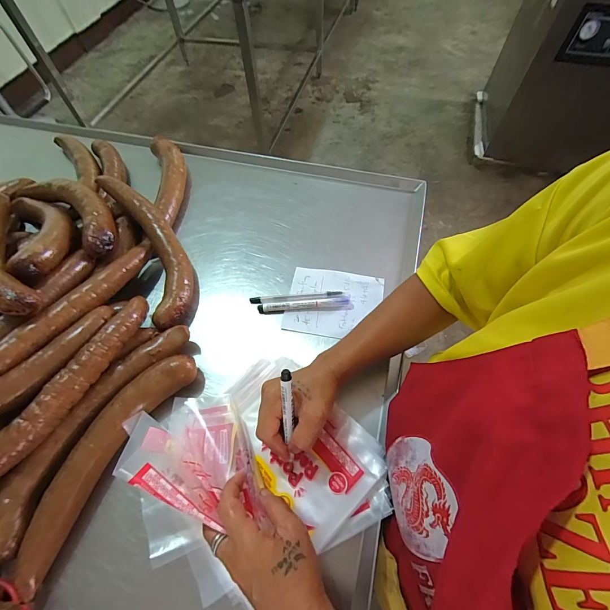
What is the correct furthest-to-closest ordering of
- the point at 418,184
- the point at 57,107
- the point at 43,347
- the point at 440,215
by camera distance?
the point at 57,107
the point at 440,215
the point at 418,184
the point at 43,347

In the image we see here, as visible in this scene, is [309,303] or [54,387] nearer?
[54,387]

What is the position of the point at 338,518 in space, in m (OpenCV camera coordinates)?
(0.034, 0.217, 0.327)

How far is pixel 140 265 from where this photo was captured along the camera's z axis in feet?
1.551

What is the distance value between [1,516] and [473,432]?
45.0 cm

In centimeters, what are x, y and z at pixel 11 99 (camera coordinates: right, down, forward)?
(-176.0, -122.9, 192.5)

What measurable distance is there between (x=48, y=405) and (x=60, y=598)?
0.188 meters

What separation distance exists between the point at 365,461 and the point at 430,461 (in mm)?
120

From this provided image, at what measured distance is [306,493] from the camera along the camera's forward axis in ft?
1.125

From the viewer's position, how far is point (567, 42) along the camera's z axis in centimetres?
153.1

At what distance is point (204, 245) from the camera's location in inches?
21.11

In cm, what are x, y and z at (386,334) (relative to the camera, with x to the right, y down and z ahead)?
(9.1, 3.3, 35.7)

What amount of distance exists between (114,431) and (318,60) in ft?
9.226

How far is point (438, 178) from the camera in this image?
1957 mm

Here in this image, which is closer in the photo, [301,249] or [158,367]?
[158,367]

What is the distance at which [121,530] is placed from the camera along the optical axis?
34.4 centimetres

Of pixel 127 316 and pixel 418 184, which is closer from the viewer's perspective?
pixel 127 316

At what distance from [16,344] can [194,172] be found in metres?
0.407

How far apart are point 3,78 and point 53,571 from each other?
2.601m

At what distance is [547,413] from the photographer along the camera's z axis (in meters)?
0.172

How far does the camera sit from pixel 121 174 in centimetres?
60.2

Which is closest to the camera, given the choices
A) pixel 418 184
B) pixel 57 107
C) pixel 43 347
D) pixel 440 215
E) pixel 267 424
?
pixel 267 424

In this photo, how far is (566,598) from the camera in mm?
143
